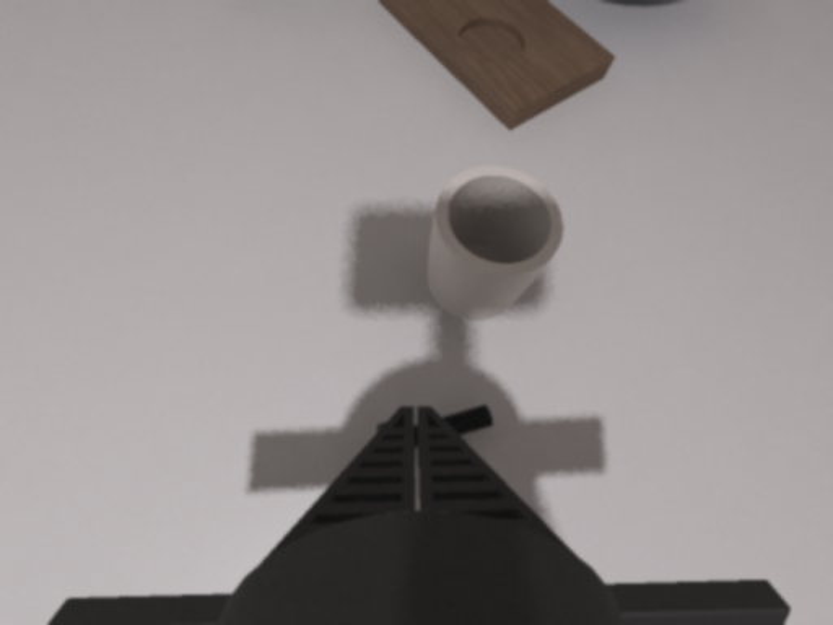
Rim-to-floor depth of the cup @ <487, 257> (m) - 0.049 m
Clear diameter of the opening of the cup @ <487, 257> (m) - 0.040 m
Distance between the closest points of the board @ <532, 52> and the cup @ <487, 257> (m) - 0.079 m
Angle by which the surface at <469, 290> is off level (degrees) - 88 degrees
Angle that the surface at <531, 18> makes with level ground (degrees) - 0 degrees
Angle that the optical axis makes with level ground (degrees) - 68 degrees
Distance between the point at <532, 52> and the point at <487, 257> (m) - 0.141 m
